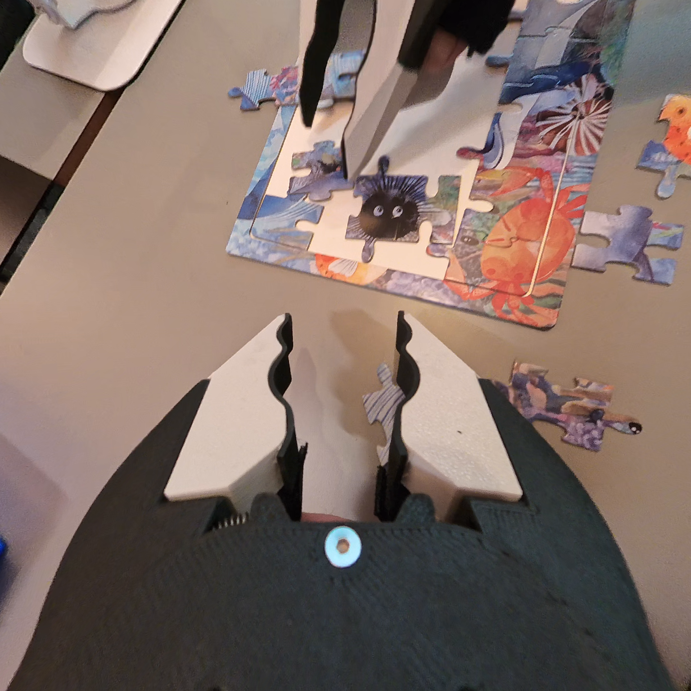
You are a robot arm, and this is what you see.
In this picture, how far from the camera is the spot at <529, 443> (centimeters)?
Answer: around 7.1 cm
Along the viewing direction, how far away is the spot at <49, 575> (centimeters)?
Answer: around 19.7 cm
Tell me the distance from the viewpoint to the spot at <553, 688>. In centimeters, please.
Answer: around 3.6 cm
